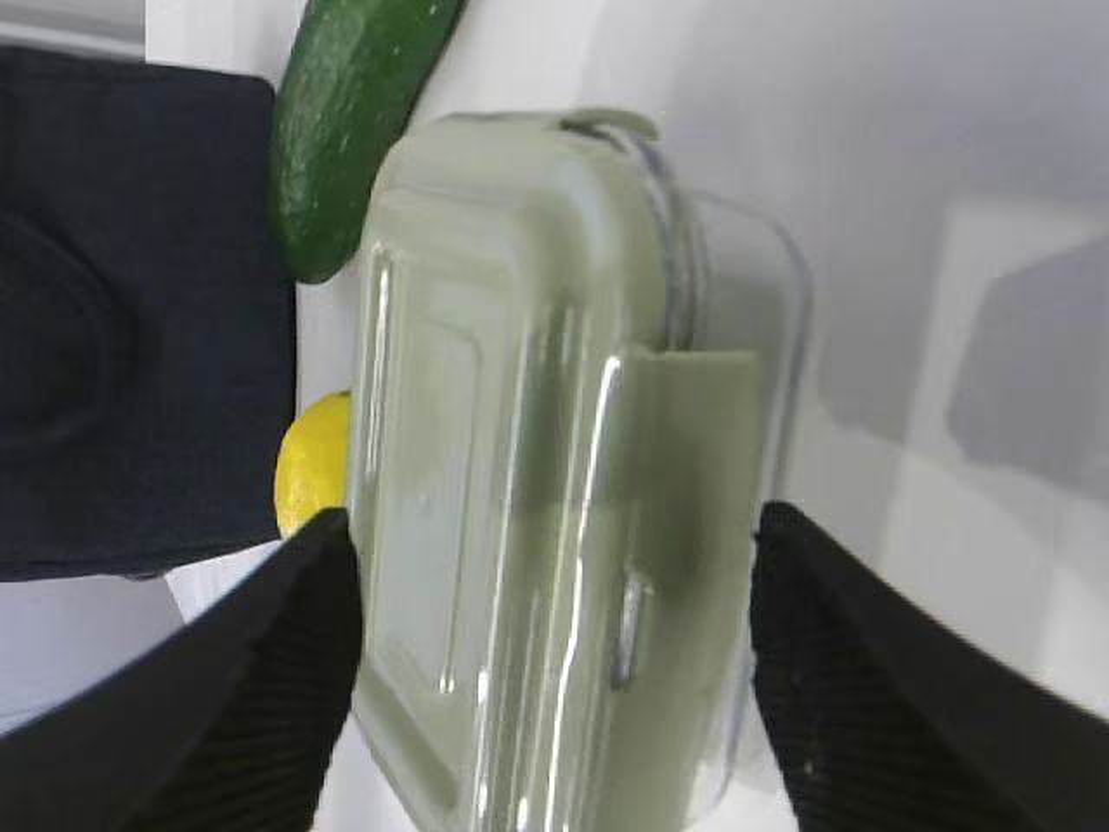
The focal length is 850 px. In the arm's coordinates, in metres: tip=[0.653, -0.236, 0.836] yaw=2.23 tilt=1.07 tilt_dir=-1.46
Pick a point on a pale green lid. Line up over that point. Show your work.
Pale green lid: at (522, 487)
Spot straight below the gripper: (557, 562)
Offset right in the image ≈ -0.004 m
Offset up in the image ≈ 0.011 m
Image right, in the arm's axes = (cos(yaw), sin(yaw)) = (cos(2.23), sin(2.23)) = (-0.612, 0.790)
Image up, in the arm's axes = (-sin(yaw), cos(yaw)) = (-0.790, -0.612)
Move = offset right × image right + offset up × image up = -0.004 × (-0.612, 0.790) + 0.011 × (-0.790, -0.612) = (-0.006, -0.010) m
Goal = tip + move = (0.653, -0.236) + (-0.006, -0.010) = (0.647, -0.246) m
Distance to move = √((-0.006)² + (-0.010)²) = 0.012 m
Already lined up (within 0.02 m)? 0.012 < 0.02, so yes
